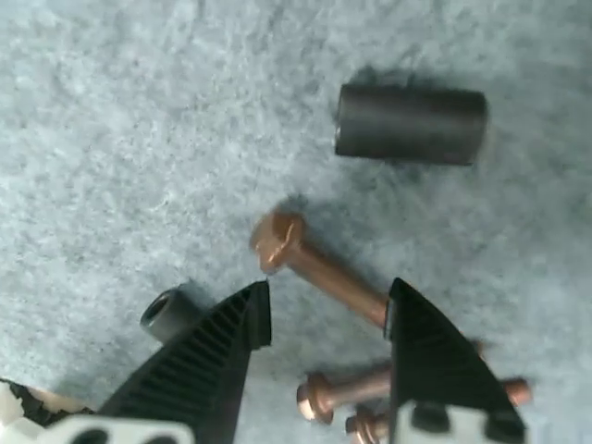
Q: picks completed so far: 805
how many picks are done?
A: 805 picks
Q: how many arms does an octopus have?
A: eight
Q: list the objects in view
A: copper-coloured bolts, black cylinders, gripper fingers
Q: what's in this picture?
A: A gripper's two dark fingers are over a mottled grey surface with copper-coloured bolts and black cylinders on it.
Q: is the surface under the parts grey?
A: yes, it's grey
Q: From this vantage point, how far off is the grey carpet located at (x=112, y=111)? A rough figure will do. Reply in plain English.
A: About 127mm.
